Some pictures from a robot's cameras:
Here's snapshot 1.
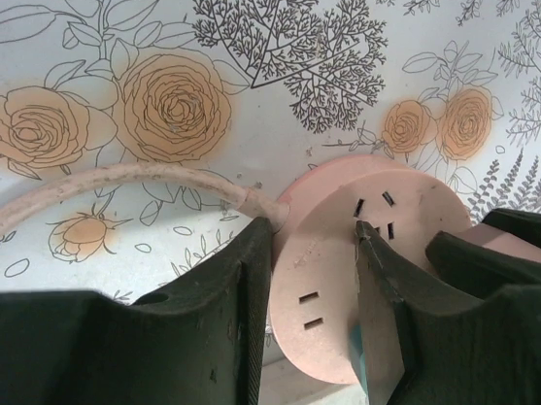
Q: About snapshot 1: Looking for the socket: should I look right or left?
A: right
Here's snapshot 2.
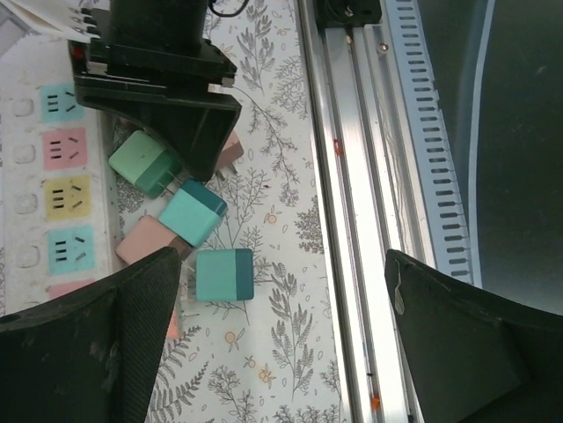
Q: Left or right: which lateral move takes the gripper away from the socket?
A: right
